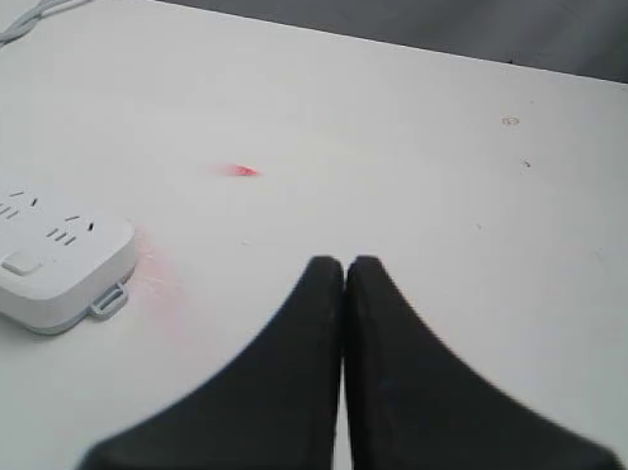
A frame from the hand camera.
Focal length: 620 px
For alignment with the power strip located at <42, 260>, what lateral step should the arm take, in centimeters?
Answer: Close to 14.9cm left.
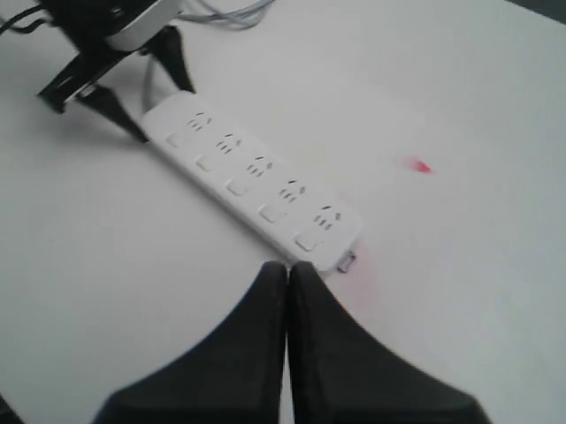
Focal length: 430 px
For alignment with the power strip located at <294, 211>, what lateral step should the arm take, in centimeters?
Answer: Close to 1.2cm right.
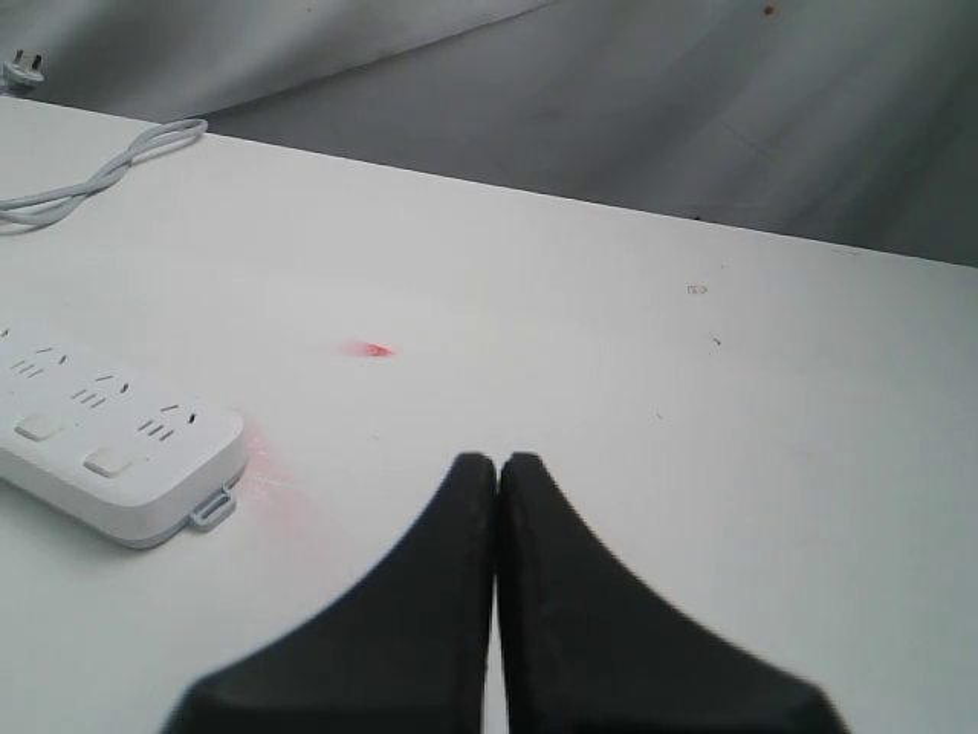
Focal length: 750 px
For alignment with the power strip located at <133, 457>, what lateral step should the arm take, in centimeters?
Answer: Close to 14.9cm left.
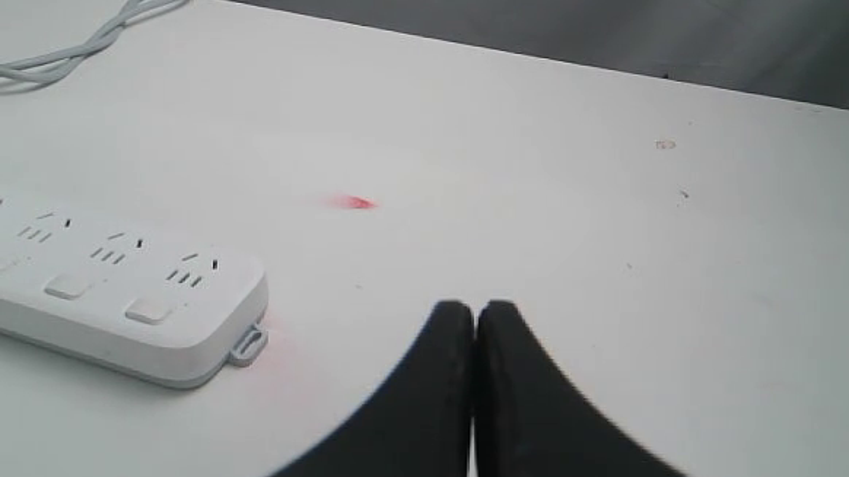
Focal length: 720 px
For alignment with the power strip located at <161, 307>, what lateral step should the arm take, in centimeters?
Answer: Close to 13.4cm left.
